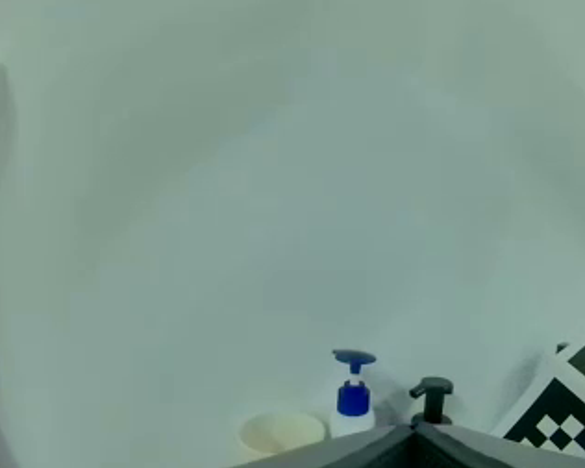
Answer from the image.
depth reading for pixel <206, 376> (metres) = 0.29
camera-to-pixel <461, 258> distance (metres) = 0.28
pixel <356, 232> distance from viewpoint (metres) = 0.29
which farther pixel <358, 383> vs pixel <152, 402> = pixel <152, 402>
